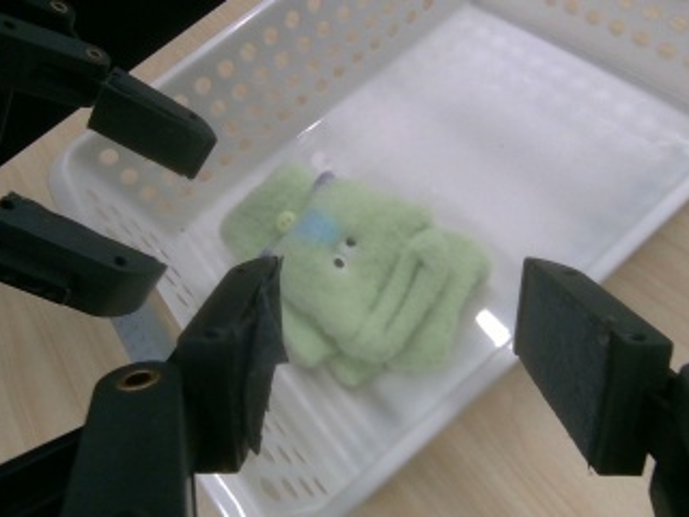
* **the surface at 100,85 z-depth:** 6.1 inches
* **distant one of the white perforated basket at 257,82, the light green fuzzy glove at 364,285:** The white perforated basket
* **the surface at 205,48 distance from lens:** 9.2 inches
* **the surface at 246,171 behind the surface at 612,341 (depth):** 8.9 inches
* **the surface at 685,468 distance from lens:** 2.5 inches
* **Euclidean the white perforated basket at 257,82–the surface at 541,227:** 6.7 inches
